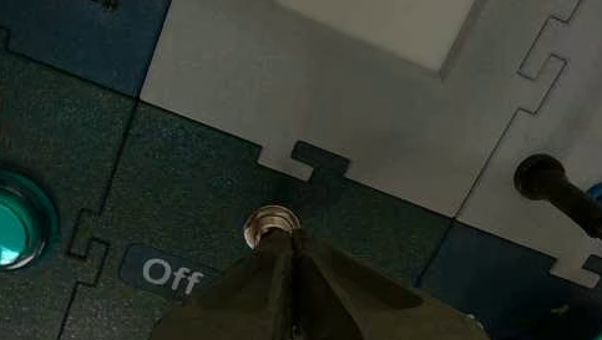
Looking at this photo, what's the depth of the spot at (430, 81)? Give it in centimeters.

14.3

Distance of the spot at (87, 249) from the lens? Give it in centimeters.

15.2

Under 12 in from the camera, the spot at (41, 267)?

yes

